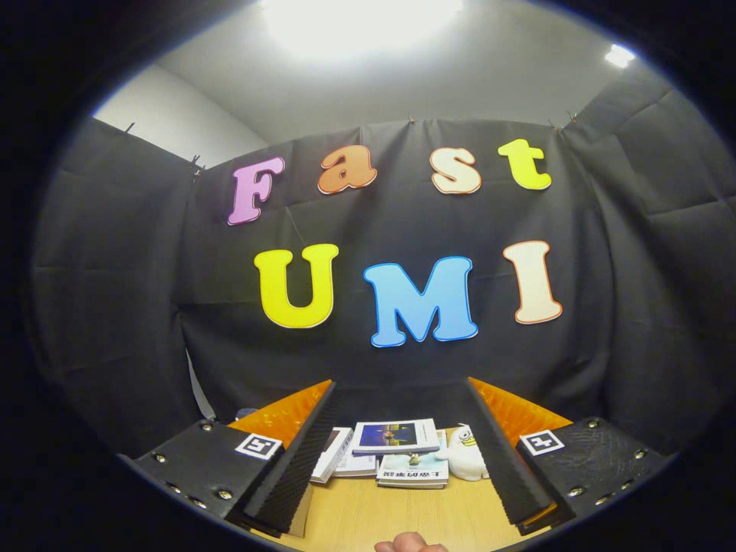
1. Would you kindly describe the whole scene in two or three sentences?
A fisheye view shows a two-jawed gripper with orange and black fingers reaching over a table that holds some books and a white plush toy. Behind it, black fabric hangs as a backdrop, decorated with colourful letters spelling "Fast UMI". A bright ceiling light shines above, and some fingertips are visible at the bottom edge.
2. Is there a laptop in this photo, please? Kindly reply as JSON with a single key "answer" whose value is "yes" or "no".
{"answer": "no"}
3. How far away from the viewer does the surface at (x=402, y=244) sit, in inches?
Approximately 33.9 inches
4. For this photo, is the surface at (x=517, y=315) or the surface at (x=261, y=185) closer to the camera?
The surface at (x=517, y=315)
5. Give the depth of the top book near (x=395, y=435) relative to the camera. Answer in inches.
Approximately 22.2 inches
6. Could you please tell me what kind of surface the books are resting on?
A light wooden tabletop
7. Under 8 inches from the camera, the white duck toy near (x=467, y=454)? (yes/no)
No
